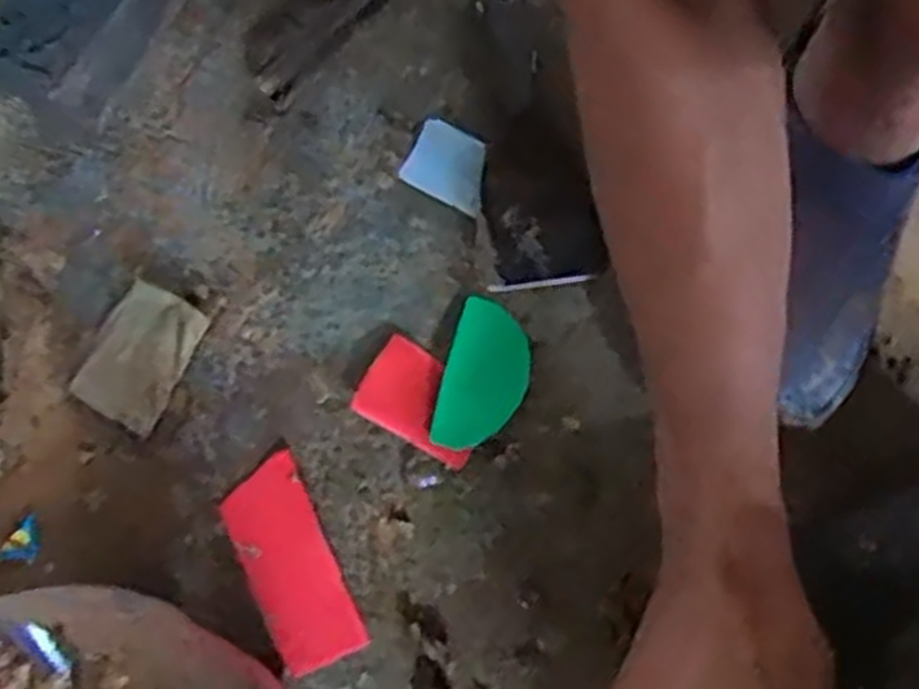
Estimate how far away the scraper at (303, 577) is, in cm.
53.9
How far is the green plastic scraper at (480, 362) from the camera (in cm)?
55.0
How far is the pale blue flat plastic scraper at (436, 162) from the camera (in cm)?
56.7
